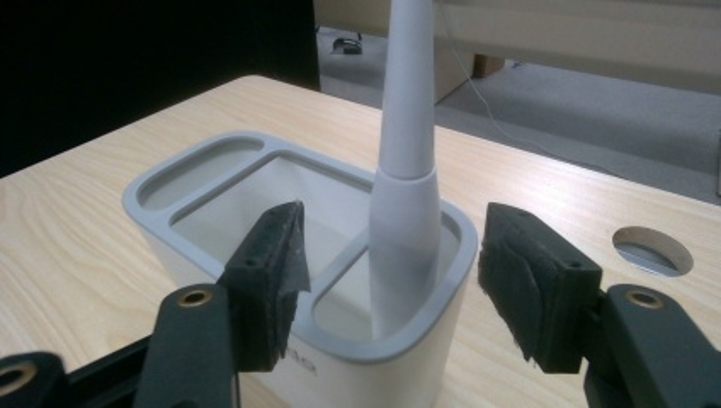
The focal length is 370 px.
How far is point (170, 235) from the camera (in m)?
0.142
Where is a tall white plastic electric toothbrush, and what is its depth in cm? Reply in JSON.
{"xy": [403, 226], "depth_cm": 10.9}
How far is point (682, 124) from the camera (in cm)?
160.7
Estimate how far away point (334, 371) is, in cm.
10.9
